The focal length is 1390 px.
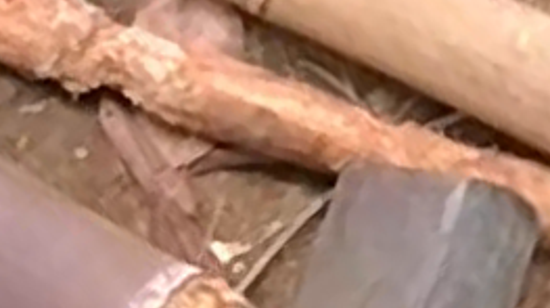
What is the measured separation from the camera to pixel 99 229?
1.854 feet

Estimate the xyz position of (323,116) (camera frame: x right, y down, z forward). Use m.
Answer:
(0.024, -0.019, 0.699)

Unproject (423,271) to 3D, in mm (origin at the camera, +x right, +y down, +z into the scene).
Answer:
(68, 54, 637)

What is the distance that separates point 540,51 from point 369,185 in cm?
11.4

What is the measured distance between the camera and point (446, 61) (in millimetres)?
701

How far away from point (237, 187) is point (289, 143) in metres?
0.055

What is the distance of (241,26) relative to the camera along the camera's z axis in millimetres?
754

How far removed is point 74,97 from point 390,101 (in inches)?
6.73

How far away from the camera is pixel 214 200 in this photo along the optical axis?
0.729 metres

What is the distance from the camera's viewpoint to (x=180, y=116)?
0.707 meters

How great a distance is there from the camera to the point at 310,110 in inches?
27.48

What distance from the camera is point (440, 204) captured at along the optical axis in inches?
25.28

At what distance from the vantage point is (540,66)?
2.282ft

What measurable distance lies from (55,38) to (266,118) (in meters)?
0.116

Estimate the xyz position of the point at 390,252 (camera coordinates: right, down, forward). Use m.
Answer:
(0.052, 0.045, 0.638)

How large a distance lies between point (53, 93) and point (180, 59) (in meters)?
0.077

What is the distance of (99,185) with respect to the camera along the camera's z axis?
2.392ft

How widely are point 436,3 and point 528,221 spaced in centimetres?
12.0
